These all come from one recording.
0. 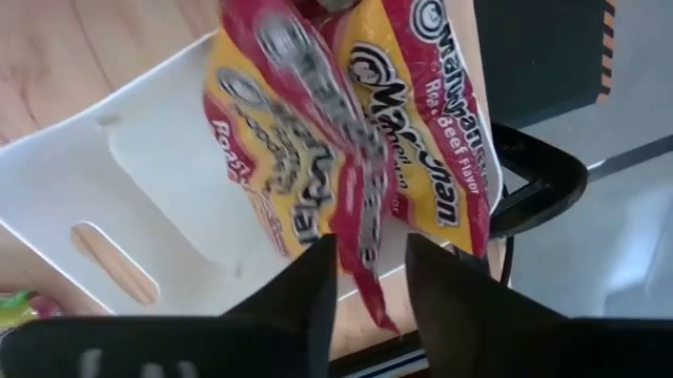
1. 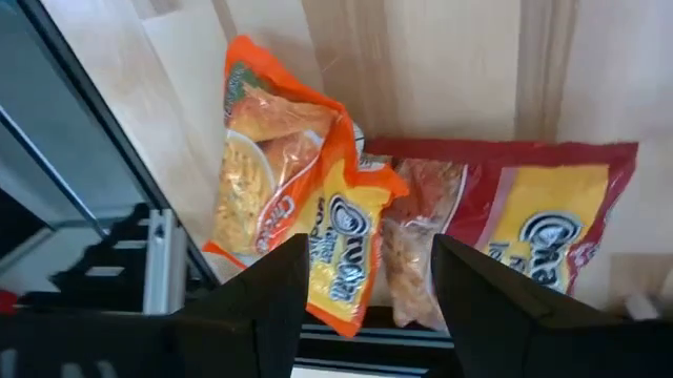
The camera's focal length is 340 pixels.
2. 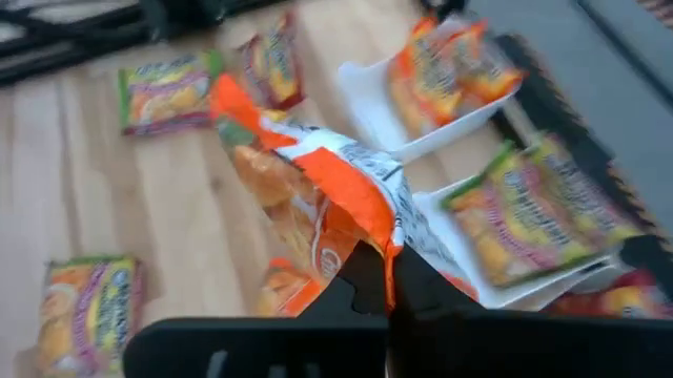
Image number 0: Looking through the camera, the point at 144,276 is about 25 cm away.
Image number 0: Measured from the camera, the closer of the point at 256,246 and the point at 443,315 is the point at 443,315.
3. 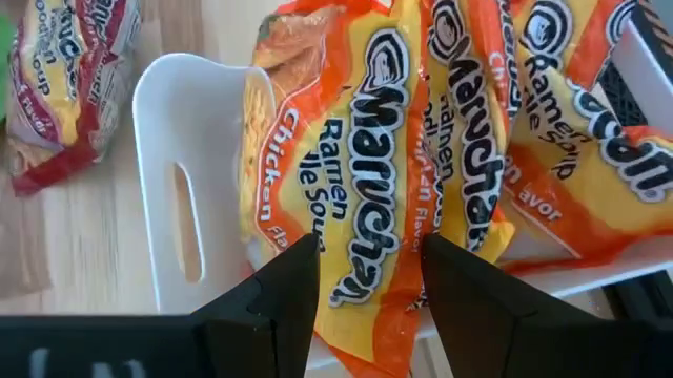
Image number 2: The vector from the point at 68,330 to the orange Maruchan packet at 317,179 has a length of 43 cm.
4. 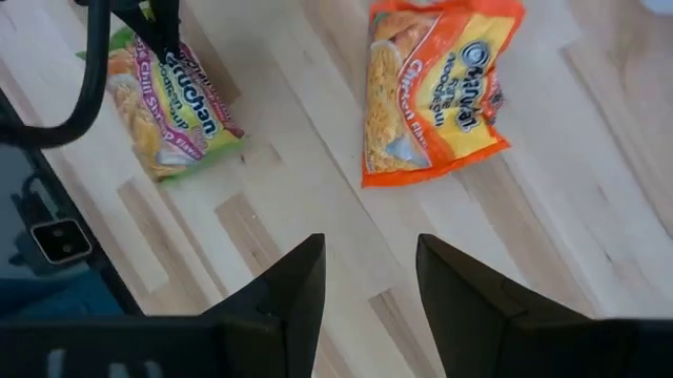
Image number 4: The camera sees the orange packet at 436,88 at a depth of 24 cm.
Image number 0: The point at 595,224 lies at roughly 131 cm from the camera.
